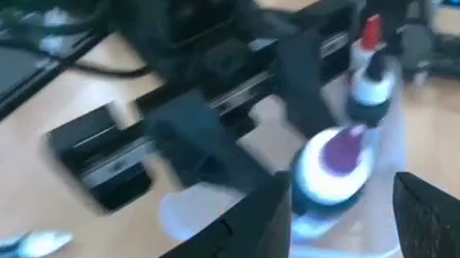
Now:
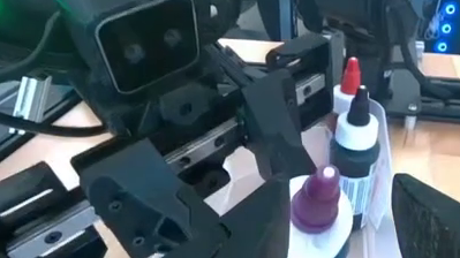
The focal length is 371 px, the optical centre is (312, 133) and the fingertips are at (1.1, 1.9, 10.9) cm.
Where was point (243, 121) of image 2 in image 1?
[274, 74]
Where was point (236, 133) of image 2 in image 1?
[267, 83]
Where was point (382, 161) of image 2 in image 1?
[391, 116]
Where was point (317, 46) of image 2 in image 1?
[343, 8]
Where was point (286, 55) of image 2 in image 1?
[315, 16]
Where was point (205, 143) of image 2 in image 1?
[241, 92]
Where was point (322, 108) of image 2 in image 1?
[341, 64]
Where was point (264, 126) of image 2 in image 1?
[292, 81]
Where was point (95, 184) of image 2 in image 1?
[156, 125]
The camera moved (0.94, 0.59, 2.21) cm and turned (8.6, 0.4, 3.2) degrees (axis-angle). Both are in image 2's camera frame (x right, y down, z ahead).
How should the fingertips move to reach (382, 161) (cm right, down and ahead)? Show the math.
In image 1: (391, 116)
Lens distortion: small
With the camera's turn undone = (391, 116) rotated by (-8.6, -0.4, -3.2) degrees = (389, 167)
Parallax in x = 389 - 382 = 7 px, too small to triangulate
Depth by eye ≈ 25.9 cm
Right of the camera = (x - centre x) · depth / focal length = (382 - 312) · 25.9 / 371 = 4.9 cm
Down from the camera = (y - centre y) · depth / focal length = (161 - 133) · 25.9 / 371 = 2.0 cm
From the fingertips = (right, down, depth) - fingertips = (4.9, 2.0, 25.9) - (1.1, 1.9, 10.9) = (3.8, 0.1, 15.0) cm
Between the fingers? no
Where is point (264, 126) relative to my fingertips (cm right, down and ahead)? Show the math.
In image 1: (292, 81)
Lens distortion: small
With the camera's turn undone = (292, 81) rotated by (-8.6, -0.4, -3.2) degrees = (288, 138)
Parallax in x = 288 - 264 = 24 px
Pixels from centre = 288 - 312 = -24 px
Depth = (focal length · move right - pixels from centre · move ahead) / parallax = (371 · 0.94 - (-24) · 2.21) / 24 = (348.74 - (-53.04)) / 24 = 401.78 / 24 = 16.7 cm
Right of the camera = (x - centre x) · depth / focal length = (264 - 312) · 16.7 / 371 = -2.2 cm
Down from the camera = (y - centre y) · depth / focal length = (126 - 133) · 16.7 / 371 = -0.3 cm
From the fingertips = (right, down, depth) - fingertips = (-2.2, -0.3, 16.7) - (1.1, 1.9, 10.9) = (-3.3, -2.2, 5.8) cm
Between the fingers? no
